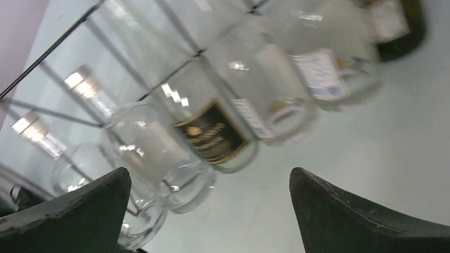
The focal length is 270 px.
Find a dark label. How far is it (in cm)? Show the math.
Position in the image: (210, 131)
Endpoints: (195, 147), (230, 120)
Size in pixels = √((230 - 195)² + (147 - 120)²) = 44 px
True size ≈ 5.9 cm
Distance from the camera = focal length · true size / size in pixels = 270 · 5.9 / 44 = 36.2 cm
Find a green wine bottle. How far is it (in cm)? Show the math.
Position in the image: (393, 4)
Endpoints: (375, 25), (423, 12)
Size in pixels = √((423 - 375)² + (25 - 12)²) = 50 px
True size ≈ 5.5 cm
Distance from the camera = focal length · true size / size in pixels = 270 · 5.5 / 50 = 29.7 cm
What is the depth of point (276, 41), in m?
0.349
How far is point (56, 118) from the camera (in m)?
0.616
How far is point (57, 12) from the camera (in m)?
0.678
